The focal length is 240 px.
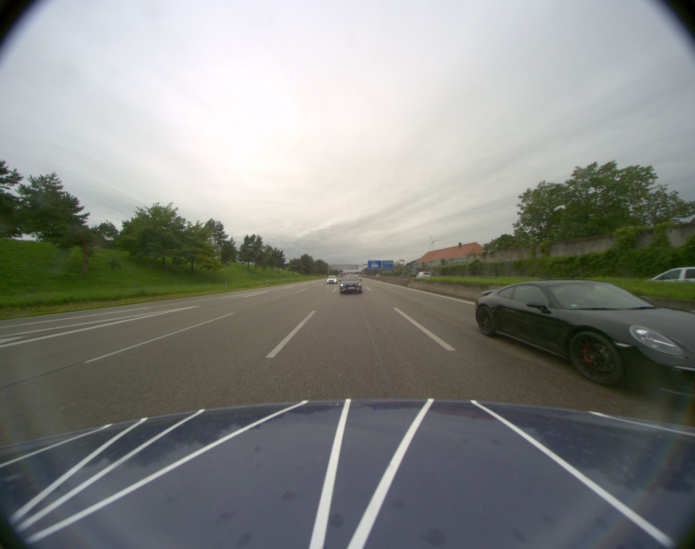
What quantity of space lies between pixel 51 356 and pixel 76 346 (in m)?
0.87

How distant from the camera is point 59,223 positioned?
2221 centimetres

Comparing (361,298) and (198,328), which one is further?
(361,298)

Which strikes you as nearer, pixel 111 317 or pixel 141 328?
pixel 141 328

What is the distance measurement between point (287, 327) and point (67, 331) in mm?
7492

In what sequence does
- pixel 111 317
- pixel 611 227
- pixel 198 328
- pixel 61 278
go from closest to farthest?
pixel 198 328 → pixel 111 317 → pixel 61 278 → pixel 611 227

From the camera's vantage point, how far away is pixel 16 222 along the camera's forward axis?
2864cm

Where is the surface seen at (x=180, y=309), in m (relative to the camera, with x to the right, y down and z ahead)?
(-9.53, 1.82, 13.80)

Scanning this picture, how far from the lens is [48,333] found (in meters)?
8.32

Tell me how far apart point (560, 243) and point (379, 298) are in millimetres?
34287

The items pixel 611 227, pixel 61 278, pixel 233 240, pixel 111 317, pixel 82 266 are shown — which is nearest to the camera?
pixel 111 317

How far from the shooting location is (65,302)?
55.6ft

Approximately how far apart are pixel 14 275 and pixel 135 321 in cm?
2144

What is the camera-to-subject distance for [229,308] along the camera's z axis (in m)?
13.1

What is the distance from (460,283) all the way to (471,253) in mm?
61451

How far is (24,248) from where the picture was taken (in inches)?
971

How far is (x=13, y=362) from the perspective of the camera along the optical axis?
17.4 ft

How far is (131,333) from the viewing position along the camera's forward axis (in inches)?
304

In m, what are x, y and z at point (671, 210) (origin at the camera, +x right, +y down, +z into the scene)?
(51.39, -10.58, 38.83)

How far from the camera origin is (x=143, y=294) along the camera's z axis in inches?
875

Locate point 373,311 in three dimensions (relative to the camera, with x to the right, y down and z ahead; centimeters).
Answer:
(103, 148, 1039)

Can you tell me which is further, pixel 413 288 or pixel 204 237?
pixel 204 237

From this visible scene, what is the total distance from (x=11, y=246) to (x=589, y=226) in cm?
6476
